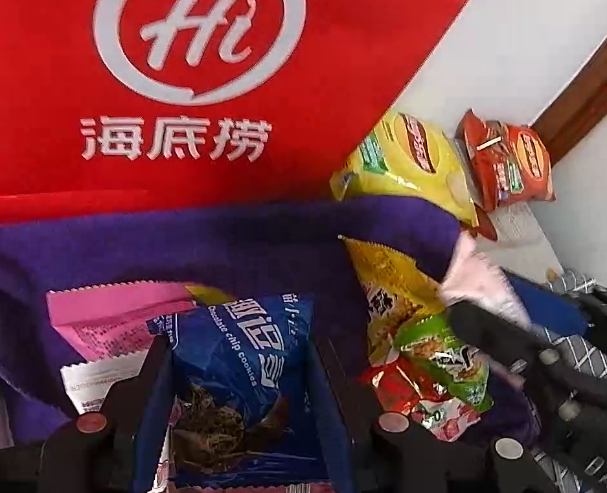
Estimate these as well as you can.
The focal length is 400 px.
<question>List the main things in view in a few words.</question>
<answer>Red bag, snack packets, purple cloth, robotic grippers</answer>
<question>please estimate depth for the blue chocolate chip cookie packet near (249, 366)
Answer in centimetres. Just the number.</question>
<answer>10</answer>
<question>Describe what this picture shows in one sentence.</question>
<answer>Two robotic grippers are working among colourful snack packets on a purple cloth, with a large red bag bearing white Chinese characters behind them.</answer>
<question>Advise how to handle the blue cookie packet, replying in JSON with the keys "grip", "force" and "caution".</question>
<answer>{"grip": "hold it by both sides between the jaws", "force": "gentle", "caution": "avoid crushing the cookies inside or tearing the wrapper"}</answer>
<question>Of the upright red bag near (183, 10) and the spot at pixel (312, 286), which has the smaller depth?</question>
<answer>upright red bag near (183, 10)</answer>
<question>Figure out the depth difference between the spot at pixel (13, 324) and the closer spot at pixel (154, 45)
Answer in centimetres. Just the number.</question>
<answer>3</answer>
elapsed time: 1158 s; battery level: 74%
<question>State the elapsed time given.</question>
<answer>1158 s</answer>
